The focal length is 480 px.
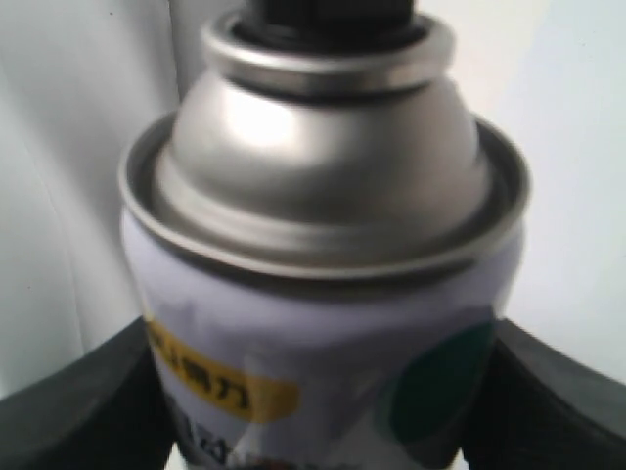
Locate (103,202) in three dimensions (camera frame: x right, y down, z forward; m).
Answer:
(-0.313, -0.017, 0.732)

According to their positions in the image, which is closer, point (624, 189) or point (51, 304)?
point (624, 189)

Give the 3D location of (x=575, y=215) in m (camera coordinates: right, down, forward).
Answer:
(0.101, 0.001, 0.185)

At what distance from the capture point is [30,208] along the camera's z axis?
68.6cm

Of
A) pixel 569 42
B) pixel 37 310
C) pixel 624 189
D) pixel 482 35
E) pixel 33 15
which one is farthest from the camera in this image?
pixel 37 310

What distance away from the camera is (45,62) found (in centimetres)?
61.0

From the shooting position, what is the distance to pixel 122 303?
83.0cm

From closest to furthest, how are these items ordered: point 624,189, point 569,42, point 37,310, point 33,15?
point 624,189 < point 569,42 < point 33,15 < point 37,310

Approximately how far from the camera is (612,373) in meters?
0.168

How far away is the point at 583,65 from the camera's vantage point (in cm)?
19.2

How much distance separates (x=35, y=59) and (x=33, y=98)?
0.161ft

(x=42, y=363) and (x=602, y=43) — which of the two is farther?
(x=42, y=363)

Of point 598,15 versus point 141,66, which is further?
point 141,66

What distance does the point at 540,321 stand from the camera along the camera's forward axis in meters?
0.190

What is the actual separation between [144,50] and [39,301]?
0.420 m

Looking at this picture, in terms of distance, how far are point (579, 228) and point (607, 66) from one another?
6.2 centimetres

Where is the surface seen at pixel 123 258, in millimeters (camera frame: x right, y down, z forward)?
(-305, 75, 790)

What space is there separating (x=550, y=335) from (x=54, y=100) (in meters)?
0.648

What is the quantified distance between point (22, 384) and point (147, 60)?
57.5cm

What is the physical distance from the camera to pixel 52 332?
31.31 inches

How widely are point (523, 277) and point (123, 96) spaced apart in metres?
0.624

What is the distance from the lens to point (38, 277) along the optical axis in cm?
74.2

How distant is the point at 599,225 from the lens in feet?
0.584
